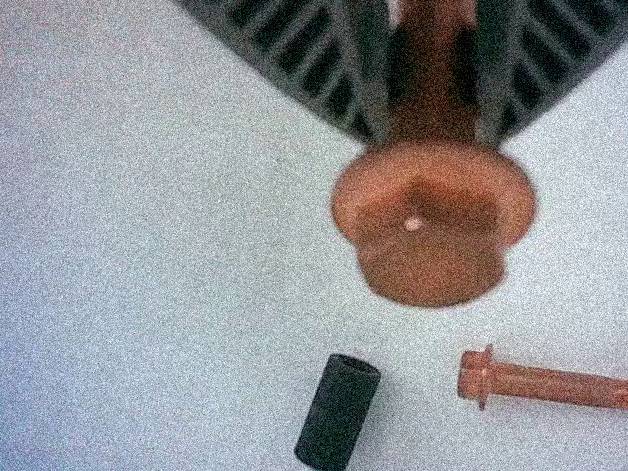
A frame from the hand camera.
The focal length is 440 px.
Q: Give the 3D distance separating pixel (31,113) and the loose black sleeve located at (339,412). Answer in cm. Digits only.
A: 27.6
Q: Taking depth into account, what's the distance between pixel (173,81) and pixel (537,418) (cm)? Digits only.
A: 35.2
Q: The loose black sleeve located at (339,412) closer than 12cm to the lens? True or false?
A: false
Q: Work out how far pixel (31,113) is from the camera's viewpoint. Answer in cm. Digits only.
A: 29.2
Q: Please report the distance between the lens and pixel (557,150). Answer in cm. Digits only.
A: 34.4
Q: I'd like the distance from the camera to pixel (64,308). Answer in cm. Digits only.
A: 28.6
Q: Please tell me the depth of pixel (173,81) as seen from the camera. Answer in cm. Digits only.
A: 30.6
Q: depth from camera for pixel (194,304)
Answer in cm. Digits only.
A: 29.7
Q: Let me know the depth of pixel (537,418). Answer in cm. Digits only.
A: 32.2
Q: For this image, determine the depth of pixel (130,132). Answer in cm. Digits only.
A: 30.0
